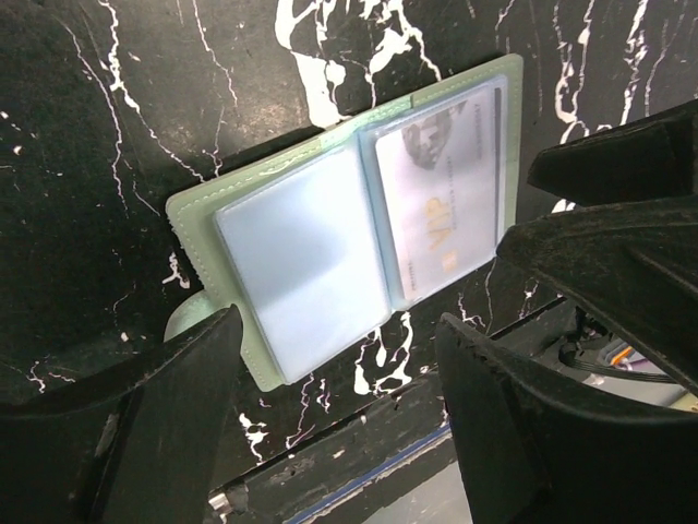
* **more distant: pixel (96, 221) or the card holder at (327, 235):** The card holder at (327, 235)
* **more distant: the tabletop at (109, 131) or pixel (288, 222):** Pixel (288, 222)
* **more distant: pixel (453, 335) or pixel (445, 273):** Pixel (445, 273)
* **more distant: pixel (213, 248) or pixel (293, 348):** Pixel (293, 348)
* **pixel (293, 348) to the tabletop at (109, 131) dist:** 10.7 centimetres
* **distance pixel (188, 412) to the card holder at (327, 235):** 9.0 centimetres
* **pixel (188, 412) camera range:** 9.9 centimetres
